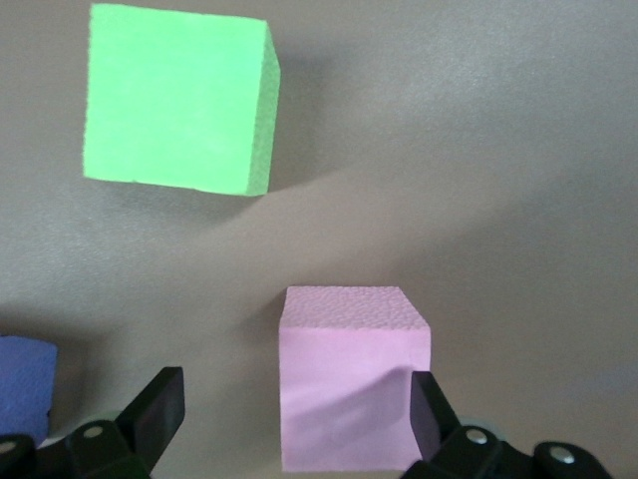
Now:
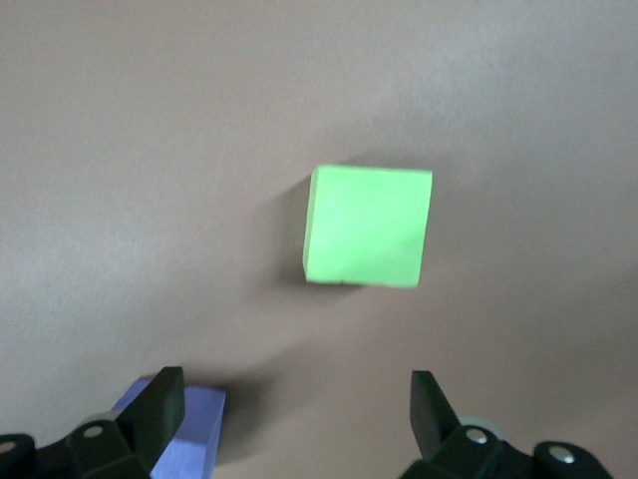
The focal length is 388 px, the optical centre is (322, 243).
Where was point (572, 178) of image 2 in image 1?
[530, 81]
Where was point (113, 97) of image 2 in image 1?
out of view
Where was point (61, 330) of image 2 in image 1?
out of view
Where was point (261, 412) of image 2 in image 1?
[102, 375]
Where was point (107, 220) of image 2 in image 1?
out of view
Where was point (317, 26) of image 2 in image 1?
out of view
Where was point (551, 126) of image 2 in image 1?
[502, 3]
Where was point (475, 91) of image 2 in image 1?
out of view
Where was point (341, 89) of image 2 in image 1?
out of view
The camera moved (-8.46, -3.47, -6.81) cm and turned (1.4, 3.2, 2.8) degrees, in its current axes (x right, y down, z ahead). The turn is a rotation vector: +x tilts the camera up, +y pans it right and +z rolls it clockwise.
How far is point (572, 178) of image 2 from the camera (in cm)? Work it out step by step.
Match in image 1: (530, 81)
Lens distortion: small
Without the rotation = (530, 81) rotated by (-1.4, -3.2, -2.8) degrees = (493, 87)
Disparity in y = 87 - 178 = -91 px
Pixels from centre = 87 - 243 = -156 px
Depth = (focal length × move down - pixels from centre × move ahead) / disparity = (388 × (-3.47) - (-156) × (-6.81)) / (-91) = (-1346.36 - 1062.36) / (-91) = -2408.72 / (-91) = 26.5 cm
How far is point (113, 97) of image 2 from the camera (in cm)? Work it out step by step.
Match in image 1: out of view, so can't triangulate
Depth by eye ≈ 23.2 cm
